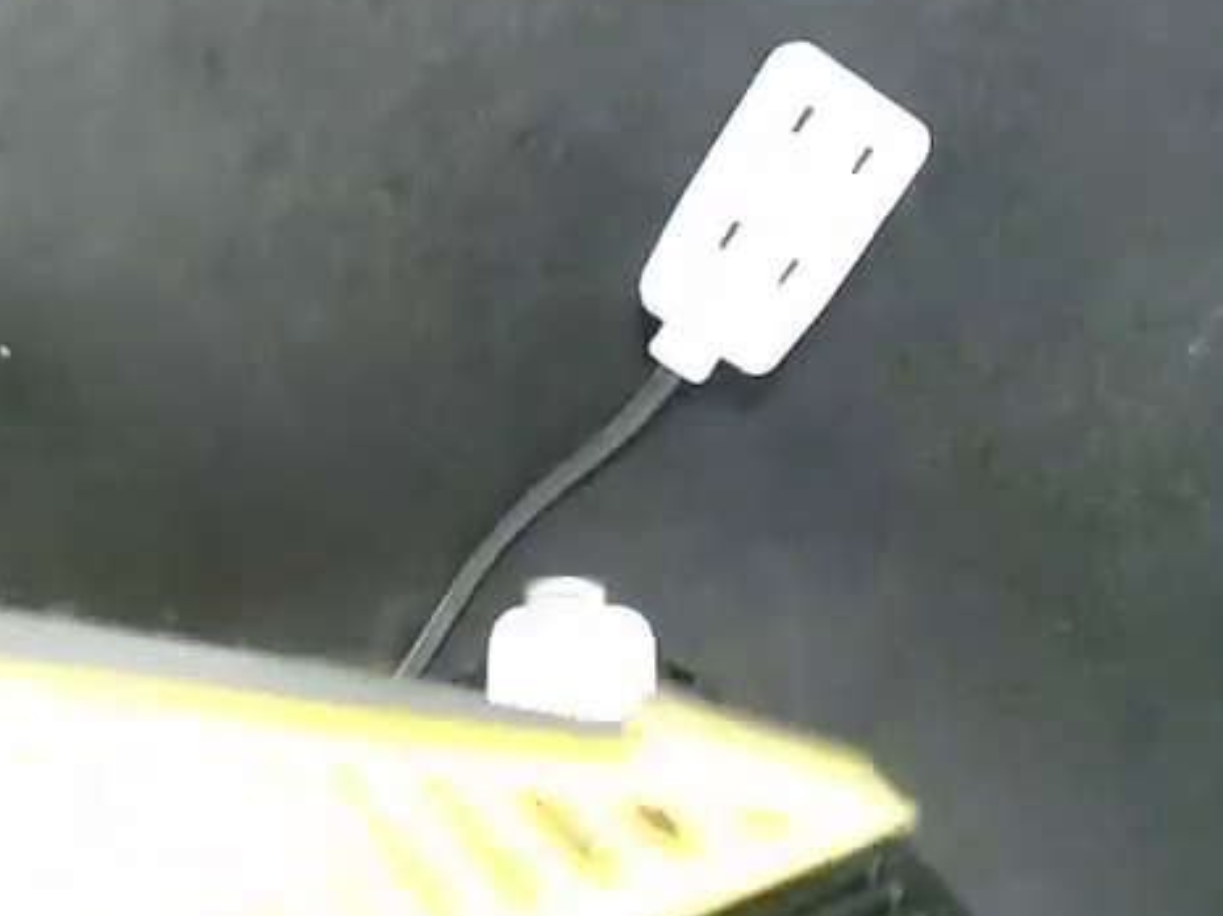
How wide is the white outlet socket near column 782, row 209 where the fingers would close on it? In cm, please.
3.3 centimetres
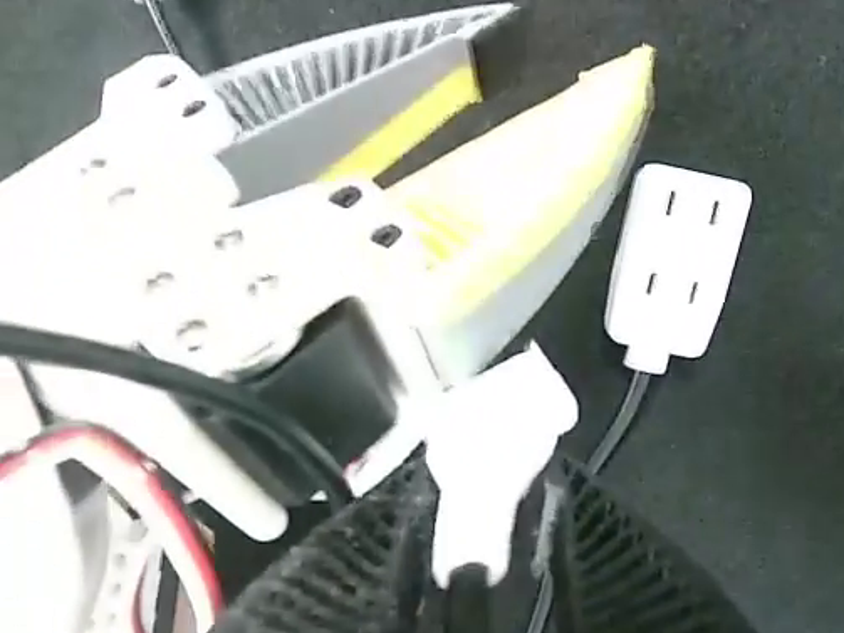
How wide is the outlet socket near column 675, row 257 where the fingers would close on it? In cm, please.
3.3 centimetres
